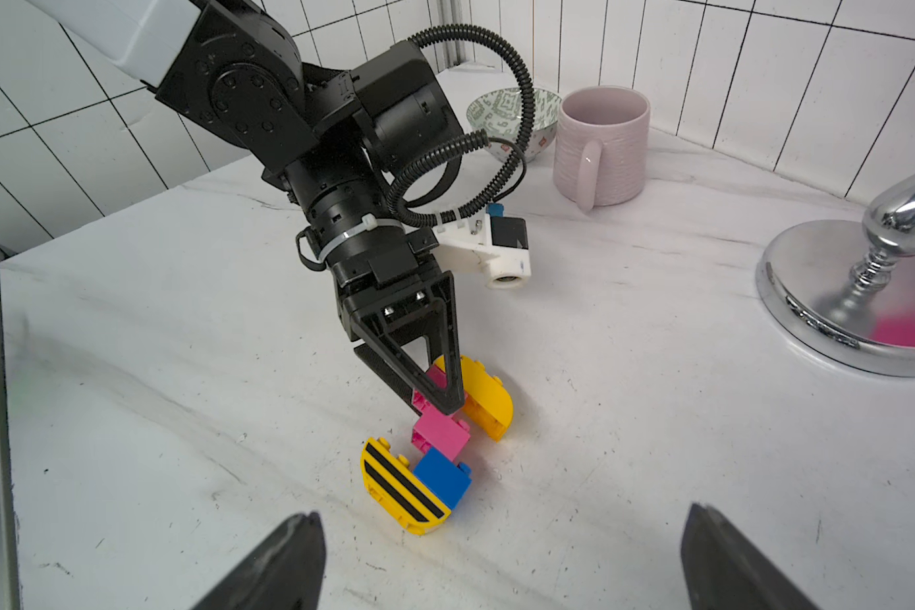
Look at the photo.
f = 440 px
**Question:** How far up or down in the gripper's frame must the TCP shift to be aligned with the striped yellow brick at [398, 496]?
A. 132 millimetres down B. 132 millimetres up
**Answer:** A

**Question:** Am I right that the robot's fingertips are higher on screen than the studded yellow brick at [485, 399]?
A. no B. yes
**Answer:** A

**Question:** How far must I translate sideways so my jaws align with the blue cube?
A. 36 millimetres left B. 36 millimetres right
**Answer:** A

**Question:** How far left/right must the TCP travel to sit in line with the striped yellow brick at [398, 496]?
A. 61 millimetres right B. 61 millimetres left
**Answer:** B

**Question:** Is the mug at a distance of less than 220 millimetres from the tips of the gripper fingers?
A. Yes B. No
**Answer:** B

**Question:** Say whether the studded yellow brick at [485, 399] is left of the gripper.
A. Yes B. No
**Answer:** A

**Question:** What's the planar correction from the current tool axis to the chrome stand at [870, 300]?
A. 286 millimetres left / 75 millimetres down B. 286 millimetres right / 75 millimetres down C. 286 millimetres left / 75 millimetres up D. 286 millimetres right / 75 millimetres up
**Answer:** B

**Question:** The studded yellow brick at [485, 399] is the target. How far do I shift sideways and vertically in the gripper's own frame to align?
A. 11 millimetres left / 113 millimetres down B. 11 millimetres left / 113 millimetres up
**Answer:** A

